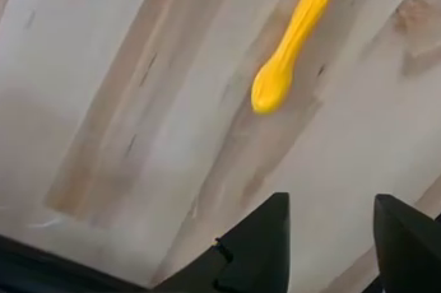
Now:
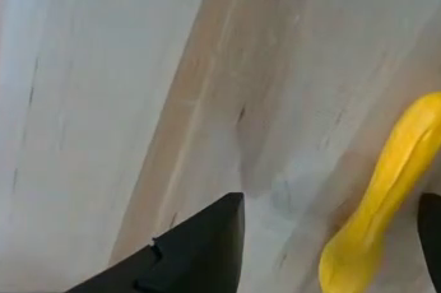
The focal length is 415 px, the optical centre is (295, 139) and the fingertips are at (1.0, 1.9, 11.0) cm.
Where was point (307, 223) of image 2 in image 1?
[245, 64]
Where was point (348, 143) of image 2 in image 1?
[275, 4]
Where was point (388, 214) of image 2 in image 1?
[294, 49]
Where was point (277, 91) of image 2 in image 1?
out of view
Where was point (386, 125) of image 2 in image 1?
out of view
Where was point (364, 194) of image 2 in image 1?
[282, 40]
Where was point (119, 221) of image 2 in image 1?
[109, 62]
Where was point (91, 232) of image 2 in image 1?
[84, 72]
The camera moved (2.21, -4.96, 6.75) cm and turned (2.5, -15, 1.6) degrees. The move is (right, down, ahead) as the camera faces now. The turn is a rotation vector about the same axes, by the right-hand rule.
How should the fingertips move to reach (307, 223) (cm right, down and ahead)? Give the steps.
Match in image 1: (245, 64)
Lens distortion: small
Without the rotation = (245, 64) rotated by (-2.5, 15, -1.6) degrees = (352, 82)
Disparity in y = 82 - 223 = -141 px
Pixels from centre = 82 - 139 = -57 px
Depth = (focal length × move down - pixels from centre × move ahead) / disparity = (415 × (-4.96) - (-57) × 6.75) / (-141) = (-2058.4 - (-384.75)) / (-141) = -1673.65 / (-141) = 11.9 cm
Right of the camera = (x - centre x) × depth / focal length = (307 - 295) × 11.9 / 415 = 0.3 cm
Down from the camera = (y - centre y) × depth / focal length = (223 - 139) × 11.9 / 415 = 2.4 cm
From the fingertips = (right, down, depth) - fingertips = (0.3, 2.4, 11.9) - (1.0, 1.9, 11.0) = (-0.7, 0.5, 0.9) cm
Between the fingers? maybe
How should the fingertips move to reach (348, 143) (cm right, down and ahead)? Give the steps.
Match in image 1: (275, 4)
Lens distortion: small
Without the rotation = (275, 4) rotated by (-2.5, 15, -1.6) degrees = (381, 20)
Disparity in y = 20 - 143 = -123 px
Pixels from centre = 20 - 139 = -119 px
Depth = (focal length × move down - pixels from centre × move ahead) / disparity = (415 × (-4.96) - (-119) × 6.75) / (-123) = (-2058.4 - (-803.25)) / (-123) = -1255.15 / (-123) = 10.2 cm
Right of the camera = (x - centre x) × depth / focal length = (348 - 295) × 10.2 / 415 = 1.3 cm
Down from the camera = (y - centre y) × depth / focal length = (143 - 139) × 10.2 / 415 = 0.1 cm
From the fingertips = (right, down, depth) - fingertips = (1.3, 0.1, 10.2) - (1.0, 1.9, 11.0) = (0.3, -1.8, -0.8) cm
Between the fingers? no
